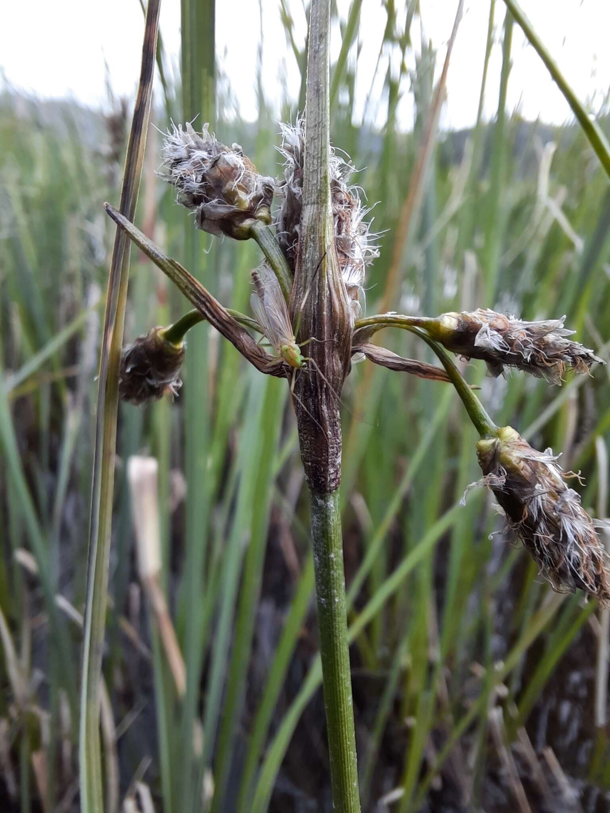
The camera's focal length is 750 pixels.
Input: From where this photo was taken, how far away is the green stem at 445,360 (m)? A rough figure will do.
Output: About 0.07 m.
